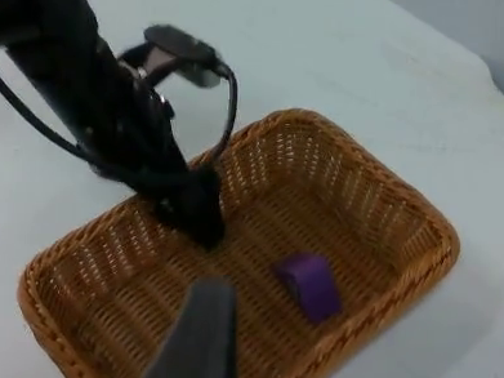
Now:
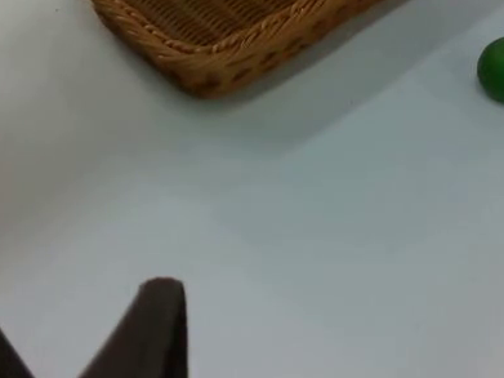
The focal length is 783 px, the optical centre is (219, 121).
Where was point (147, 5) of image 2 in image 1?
[117, 334]
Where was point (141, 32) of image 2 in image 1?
out of view
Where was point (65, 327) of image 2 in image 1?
out of view
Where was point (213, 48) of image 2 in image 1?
out of view
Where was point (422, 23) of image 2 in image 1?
[392, 370]
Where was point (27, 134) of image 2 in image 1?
out of view
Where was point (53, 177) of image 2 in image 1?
out of view
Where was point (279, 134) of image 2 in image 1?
out of view
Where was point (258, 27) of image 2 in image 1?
out of view
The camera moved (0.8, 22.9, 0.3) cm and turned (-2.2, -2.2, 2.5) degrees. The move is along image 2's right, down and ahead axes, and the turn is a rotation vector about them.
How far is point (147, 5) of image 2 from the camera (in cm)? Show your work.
In image 1: (117, 334)
Lens distortion: small
Without the rotation = (117, 334) rotated by (2.2, 2.2, -2.5) degrees = (157, 305)
Shift in y = 305 − 5 = 300 px
Pixels from centre = 305 − 121 = 184 px
Depth = (focal length × move down − pixels from centre × move ahead) / shift = (783 × 22.9 − 184 × 0.3) / 300 = (17930.7 − 55.2) / 300 = 17875.5 / 300 = 59.6 cm
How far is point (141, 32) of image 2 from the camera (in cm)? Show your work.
In image 1: out of view, so can't triangulate
Depth ≈ 49.9 cm
